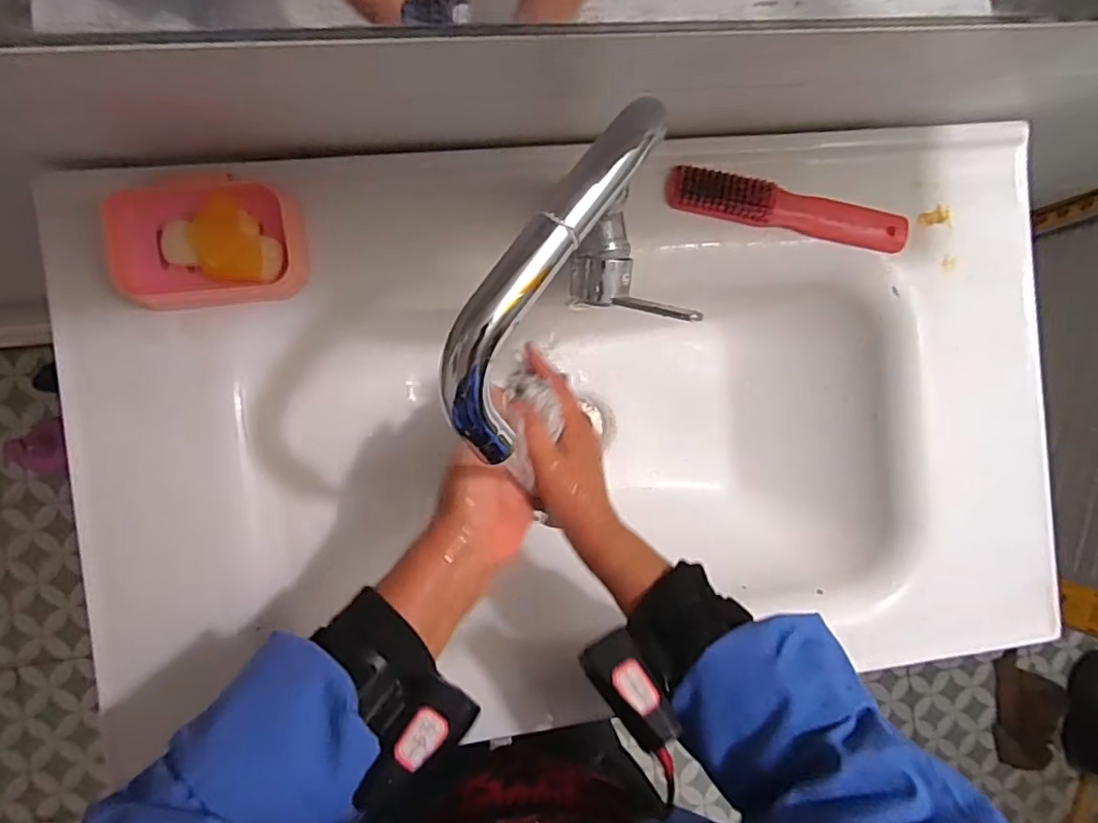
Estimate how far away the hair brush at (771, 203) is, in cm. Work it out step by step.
Edge pixels: (665, 183), (908, 233)
Actual span across the view ≈ 20.9 cm
Span in pixels = sqrt((908 - 665)^2 + (233 - 183)^2) = 248 px
Focal length ≈ 600 px
Distance from the camera = focal length * actual span / span in pixels = 600 * 20.9 / 248 = 50.6 cm
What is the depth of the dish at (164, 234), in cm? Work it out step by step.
Edge pixels: (104, 249), (306, 231)
Actual span across the view ≈ 15.0 cm
Span in pixels = sqrt((306 - 104)^2 + (249 - 231)^2) = 203 px
Distance from the camera = focal length * actual span / span in pixels = 600 * 15.0 / 203 = 44.3 cm
